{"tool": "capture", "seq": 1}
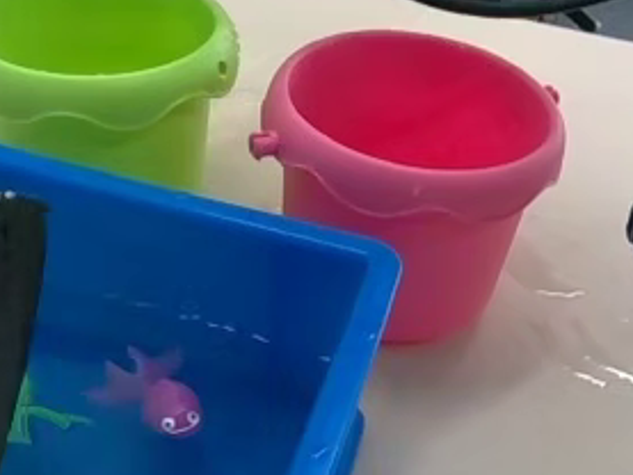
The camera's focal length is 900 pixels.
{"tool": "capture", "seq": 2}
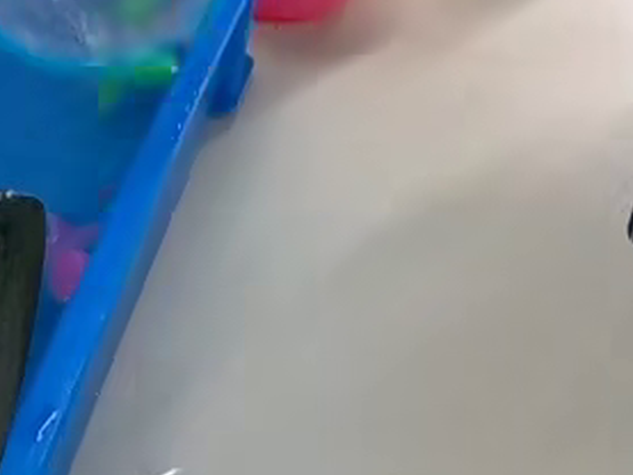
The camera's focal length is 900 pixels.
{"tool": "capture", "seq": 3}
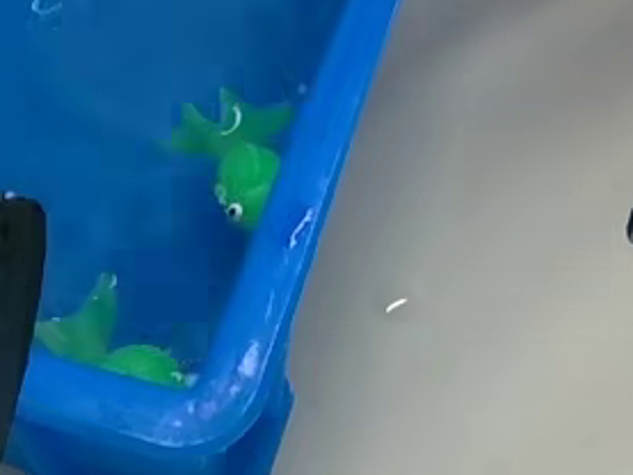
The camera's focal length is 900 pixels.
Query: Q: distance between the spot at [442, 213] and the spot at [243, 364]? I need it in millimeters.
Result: 115 mm.
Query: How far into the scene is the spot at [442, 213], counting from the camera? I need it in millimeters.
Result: 243 mm.
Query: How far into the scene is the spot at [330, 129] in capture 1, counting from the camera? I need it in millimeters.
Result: 360 mm.
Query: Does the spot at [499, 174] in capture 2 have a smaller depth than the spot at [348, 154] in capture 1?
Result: No.
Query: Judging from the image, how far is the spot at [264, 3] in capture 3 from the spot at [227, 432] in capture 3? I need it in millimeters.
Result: 160 mm.
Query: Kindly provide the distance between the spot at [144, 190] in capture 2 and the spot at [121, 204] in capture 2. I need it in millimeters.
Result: 8 mm.
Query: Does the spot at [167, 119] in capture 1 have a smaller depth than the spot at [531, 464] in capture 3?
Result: No.
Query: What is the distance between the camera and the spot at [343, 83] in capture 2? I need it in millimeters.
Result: 405 mm.
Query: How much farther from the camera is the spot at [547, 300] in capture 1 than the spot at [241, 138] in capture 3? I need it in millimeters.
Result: 168 mm.
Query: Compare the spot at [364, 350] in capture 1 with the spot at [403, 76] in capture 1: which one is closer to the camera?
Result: The spot at [364, 350] in capture 1.
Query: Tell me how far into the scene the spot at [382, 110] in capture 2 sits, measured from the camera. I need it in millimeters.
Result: 395 mm.
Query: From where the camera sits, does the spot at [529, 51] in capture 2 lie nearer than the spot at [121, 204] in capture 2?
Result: No.
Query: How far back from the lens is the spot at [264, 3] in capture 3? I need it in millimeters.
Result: 262 mm.
